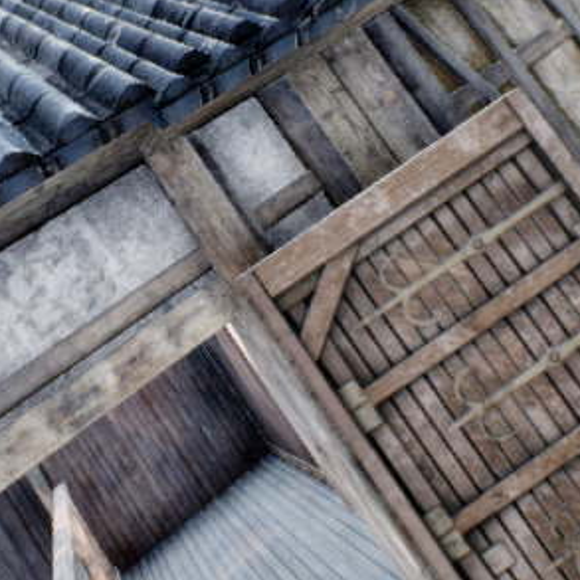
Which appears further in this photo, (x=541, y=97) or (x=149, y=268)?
(x=541, y=97)

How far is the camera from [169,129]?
186 centimetres

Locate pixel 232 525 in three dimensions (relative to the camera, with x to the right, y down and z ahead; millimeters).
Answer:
(-622, 2220, 6712)

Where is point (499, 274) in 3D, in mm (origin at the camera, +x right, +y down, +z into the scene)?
(699, -80, 2352)

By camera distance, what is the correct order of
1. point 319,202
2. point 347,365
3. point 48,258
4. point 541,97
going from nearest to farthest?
point 48,258, point 347,365, point 319,202, point 541,97

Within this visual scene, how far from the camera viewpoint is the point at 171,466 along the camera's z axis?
293 inches

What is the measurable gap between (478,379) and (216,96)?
1314 mm

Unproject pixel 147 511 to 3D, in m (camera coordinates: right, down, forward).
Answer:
(-1.61, 2.35, 7.34)

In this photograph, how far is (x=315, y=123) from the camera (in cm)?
247

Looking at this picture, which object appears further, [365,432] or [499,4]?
[499,4]

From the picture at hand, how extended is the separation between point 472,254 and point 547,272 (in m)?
0.26

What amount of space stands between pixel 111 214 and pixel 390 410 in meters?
1.17

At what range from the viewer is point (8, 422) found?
81.4 inches

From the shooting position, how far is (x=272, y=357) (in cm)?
241

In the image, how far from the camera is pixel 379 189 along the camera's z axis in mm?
2269

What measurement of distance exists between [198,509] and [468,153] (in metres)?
6.20

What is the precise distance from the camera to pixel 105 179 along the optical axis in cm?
217

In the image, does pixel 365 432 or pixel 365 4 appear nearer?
pixel 365 4

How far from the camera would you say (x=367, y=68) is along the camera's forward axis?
2.59 metres

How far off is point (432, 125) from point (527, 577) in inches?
63.6

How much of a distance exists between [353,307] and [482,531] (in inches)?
32.7

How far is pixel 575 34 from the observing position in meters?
2.95

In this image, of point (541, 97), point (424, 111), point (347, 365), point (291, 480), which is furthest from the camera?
point (291, 480)
